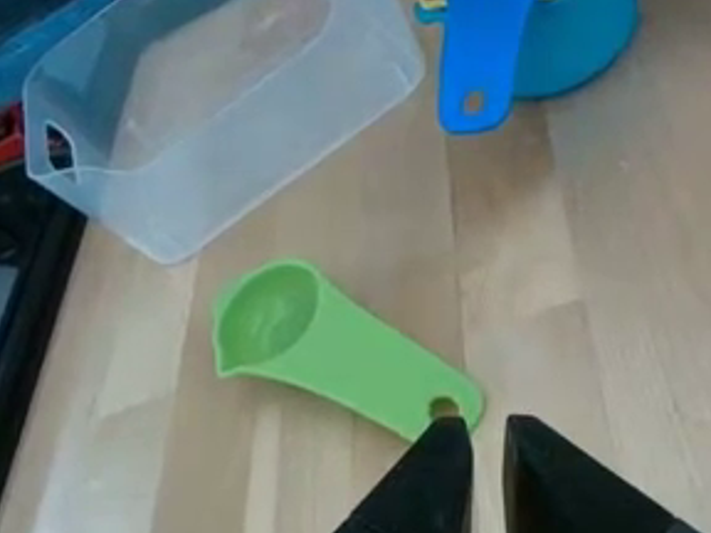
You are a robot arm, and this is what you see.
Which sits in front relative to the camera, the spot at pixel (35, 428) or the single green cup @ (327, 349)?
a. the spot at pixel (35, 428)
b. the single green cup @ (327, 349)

b

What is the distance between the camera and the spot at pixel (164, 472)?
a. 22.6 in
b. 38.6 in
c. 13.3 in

c

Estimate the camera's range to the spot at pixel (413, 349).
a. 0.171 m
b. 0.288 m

b

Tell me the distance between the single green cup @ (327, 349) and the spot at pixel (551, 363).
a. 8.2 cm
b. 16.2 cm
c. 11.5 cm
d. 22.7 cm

a

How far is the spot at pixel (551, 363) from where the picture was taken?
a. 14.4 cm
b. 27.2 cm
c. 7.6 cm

b

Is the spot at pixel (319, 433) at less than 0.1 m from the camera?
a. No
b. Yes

a

